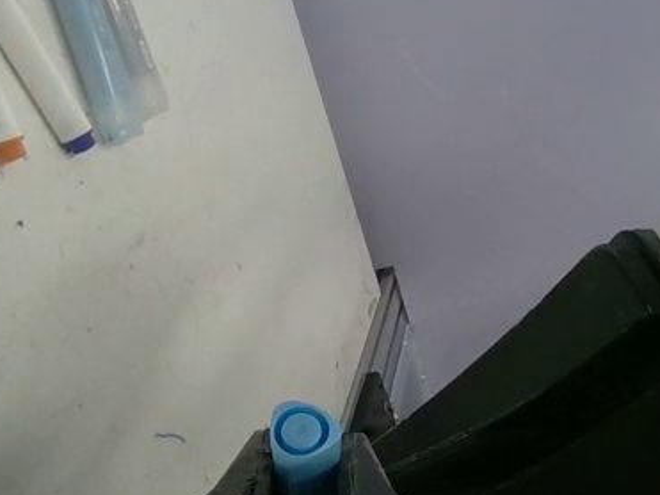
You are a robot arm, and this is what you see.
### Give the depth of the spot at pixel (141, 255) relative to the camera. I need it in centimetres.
Looks like 32.2 cm.

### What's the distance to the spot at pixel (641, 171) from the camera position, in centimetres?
Close to 69.9 cm.

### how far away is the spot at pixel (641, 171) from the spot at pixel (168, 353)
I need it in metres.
approx 0.557 m

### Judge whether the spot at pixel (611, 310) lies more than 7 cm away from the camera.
yes

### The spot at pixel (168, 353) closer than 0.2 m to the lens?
no

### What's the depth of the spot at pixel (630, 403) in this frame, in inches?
The depth is 5.4 in.

